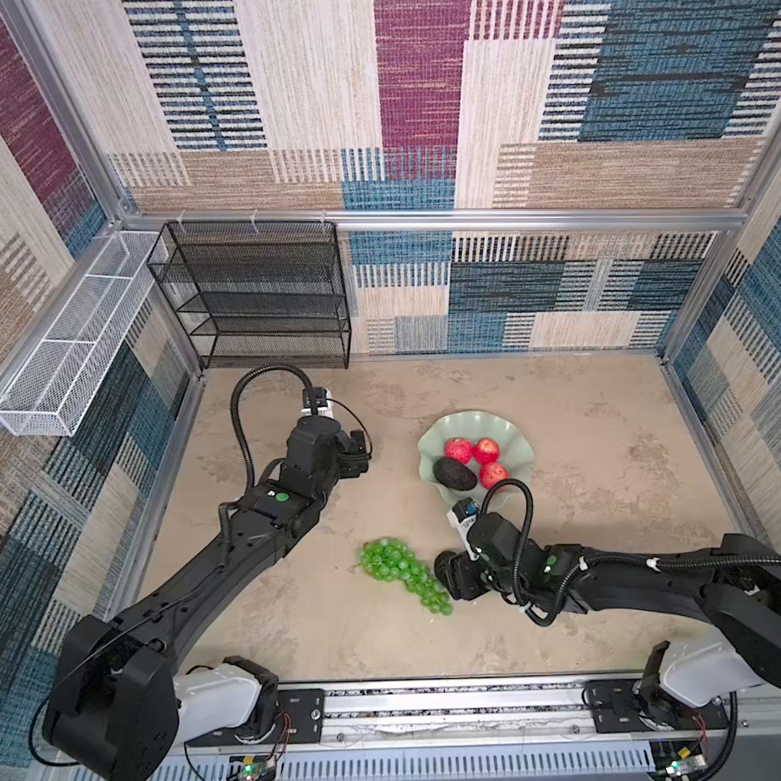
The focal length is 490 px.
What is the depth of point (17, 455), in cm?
71.4
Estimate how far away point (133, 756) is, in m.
0.402
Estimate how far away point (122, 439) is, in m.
0.964
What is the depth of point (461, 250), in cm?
105.5
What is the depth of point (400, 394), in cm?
116.1
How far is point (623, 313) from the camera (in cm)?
119.1
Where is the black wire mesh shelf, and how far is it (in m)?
(245, 295), 1.121 m
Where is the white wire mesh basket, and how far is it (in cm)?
(49, 397), 71.3 cm
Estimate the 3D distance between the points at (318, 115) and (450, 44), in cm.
23.9
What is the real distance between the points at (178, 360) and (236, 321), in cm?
17.6
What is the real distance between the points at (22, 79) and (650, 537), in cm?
127.8
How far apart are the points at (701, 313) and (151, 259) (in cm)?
115.7
